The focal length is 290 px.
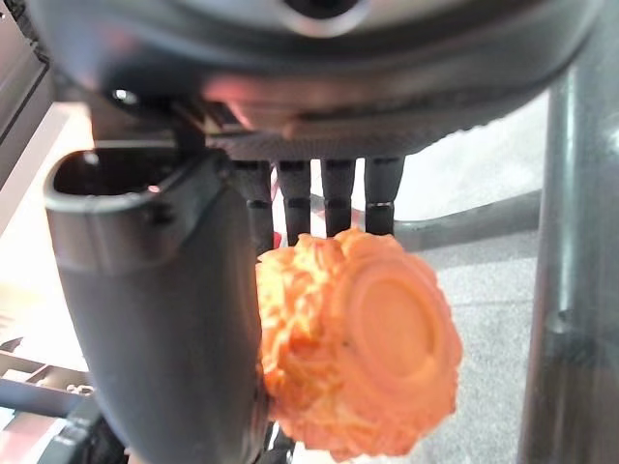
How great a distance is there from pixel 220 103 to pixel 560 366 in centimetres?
18.3

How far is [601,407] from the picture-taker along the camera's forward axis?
4.73 inches

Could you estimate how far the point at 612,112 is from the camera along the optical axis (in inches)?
6.36

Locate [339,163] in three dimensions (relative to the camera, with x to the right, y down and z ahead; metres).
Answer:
(0.015, -0.038, 0.145)

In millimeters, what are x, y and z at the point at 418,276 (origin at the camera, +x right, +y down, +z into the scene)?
(27, 9, 73)

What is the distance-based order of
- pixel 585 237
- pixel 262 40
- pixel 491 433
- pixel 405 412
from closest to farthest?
1. pixel 262 40
2. pixel 405 412
3. pixel 585 237
4. pixel 491 433

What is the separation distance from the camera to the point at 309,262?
74 millimetres

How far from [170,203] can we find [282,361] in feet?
0.139

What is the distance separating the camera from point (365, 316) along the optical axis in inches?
2.60

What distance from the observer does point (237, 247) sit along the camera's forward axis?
49 millimetres

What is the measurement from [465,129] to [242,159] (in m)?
0.052

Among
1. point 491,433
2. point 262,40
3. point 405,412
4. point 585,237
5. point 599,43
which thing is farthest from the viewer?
point 491,433

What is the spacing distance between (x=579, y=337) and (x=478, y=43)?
0.158 metres

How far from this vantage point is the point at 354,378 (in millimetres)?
62

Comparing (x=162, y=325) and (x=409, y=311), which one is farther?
(x=409, y=311)

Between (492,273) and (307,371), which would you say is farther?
(492,273)

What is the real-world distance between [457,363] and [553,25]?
88mm

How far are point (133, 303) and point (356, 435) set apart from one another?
51 mm

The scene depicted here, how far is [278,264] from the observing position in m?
0.081

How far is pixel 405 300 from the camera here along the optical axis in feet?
0.227

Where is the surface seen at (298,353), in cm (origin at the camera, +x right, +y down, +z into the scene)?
(-0.3, 2.5, 6.4)

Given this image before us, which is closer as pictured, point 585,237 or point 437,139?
point 437,139

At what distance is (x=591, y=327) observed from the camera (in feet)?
0.443
